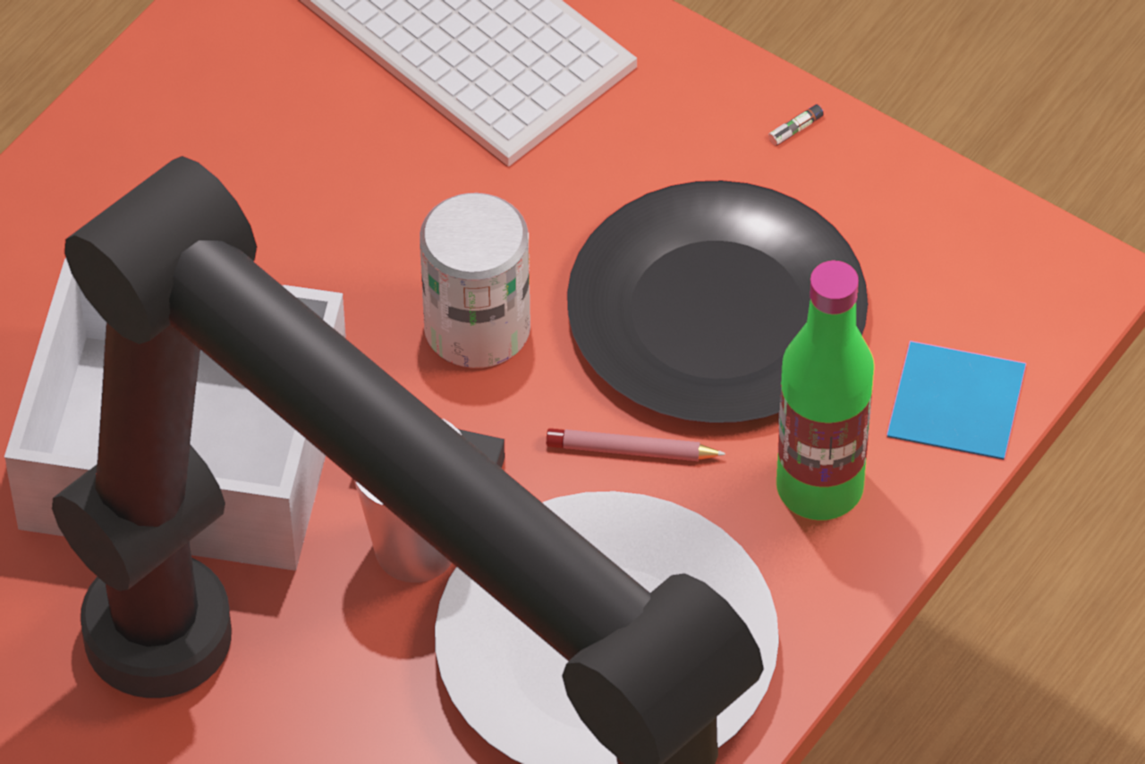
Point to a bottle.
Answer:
(826, 403)

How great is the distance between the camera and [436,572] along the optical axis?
299.4 cm

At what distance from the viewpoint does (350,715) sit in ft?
9.639

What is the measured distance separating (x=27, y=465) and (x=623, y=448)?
0.405 metres

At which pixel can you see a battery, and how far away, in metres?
(796, 124), 3.211 metres

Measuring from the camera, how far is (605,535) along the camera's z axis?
3.005m

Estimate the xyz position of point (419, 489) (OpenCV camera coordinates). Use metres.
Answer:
(-0.084, 0.059, 2.460)

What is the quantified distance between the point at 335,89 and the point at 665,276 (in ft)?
0.964

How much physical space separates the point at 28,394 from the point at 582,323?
39.2 centimetres

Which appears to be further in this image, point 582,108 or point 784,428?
point 582,108

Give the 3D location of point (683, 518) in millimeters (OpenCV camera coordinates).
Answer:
(75, 91, 3002)

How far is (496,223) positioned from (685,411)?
0.601 ft

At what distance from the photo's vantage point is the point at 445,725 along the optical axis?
2.933m

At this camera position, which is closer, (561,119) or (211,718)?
(211,718)

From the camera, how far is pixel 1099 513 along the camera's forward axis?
396.1 centimetres

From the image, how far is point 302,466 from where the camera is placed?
2969 mm

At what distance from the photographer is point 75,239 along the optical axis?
8.294 feet

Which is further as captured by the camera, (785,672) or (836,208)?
(836,208)

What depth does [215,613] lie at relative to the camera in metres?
2.943
